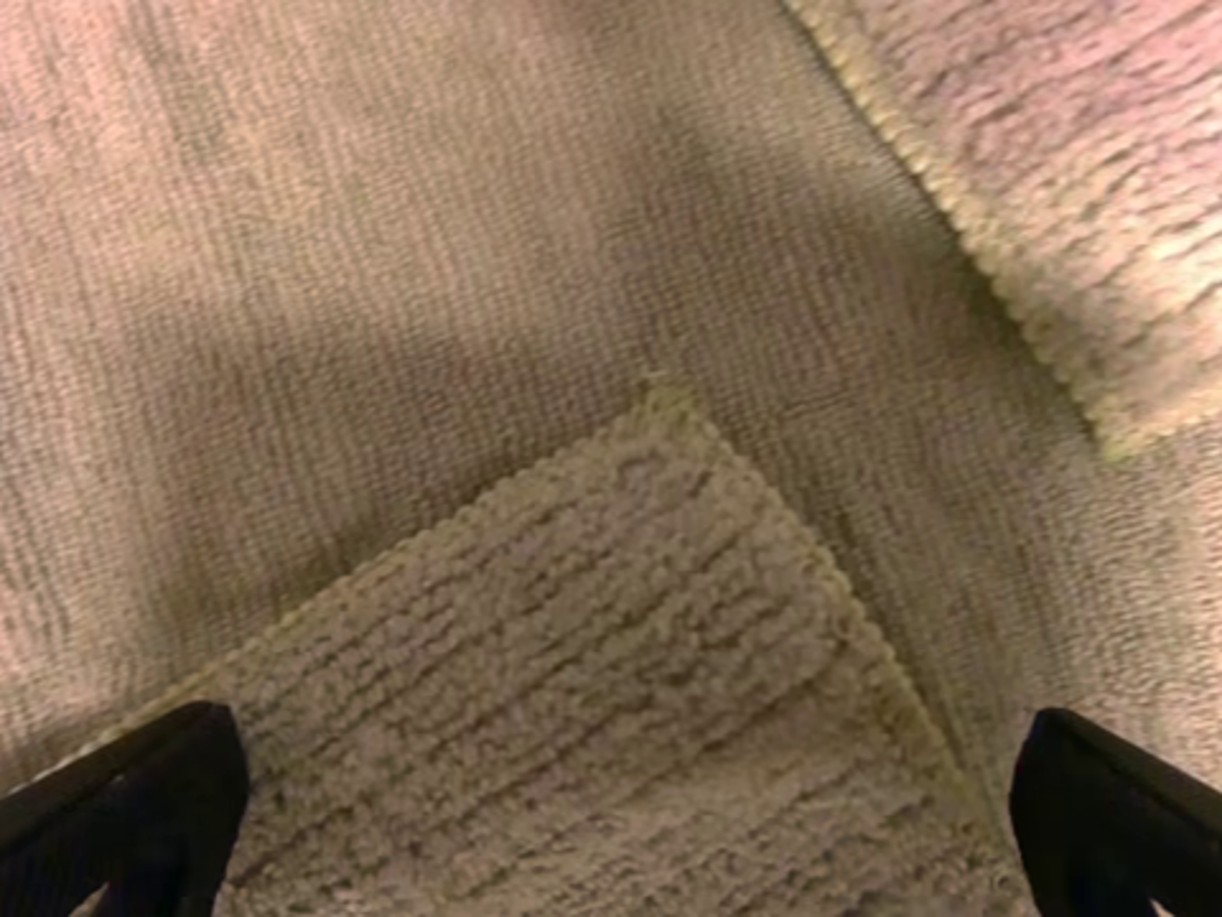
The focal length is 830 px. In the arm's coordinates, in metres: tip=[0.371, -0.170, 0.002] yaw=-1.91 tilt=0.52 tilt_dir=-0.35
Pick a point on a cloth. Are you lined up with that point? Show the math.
Cloth: at (255, 258)
Going straight down, the gripper lands at: (616, 734)
Gap right in the picture ≈ -0.048 m
Gap up in the picture ≈ 0.061 m
Picture right, in the arm's axes = (cos(yaw), sin(yaw)) = (cos(-1.91), sin(-1.91)) = (-0.333, -0.943)
Picture up, in the arm's axes = (-sin(yaw), cos(yaw)) = (0.943, -0.333)
Move = gap right × picture right + gap up × picture up = -0.048 × (-0.333, -0.943) + 0.061 × (0.943, -0.333) = (0.074, 0.025) m
Goal = tip + move = (0.371, -0.170) + (0.074, 0.025) = (0.445, -0.145) m
Length of the move = √(0.074² + 0.025²) = 0.078 m
Lined up (within 0.02 m)? 0.078 ≥ 0.02, so no
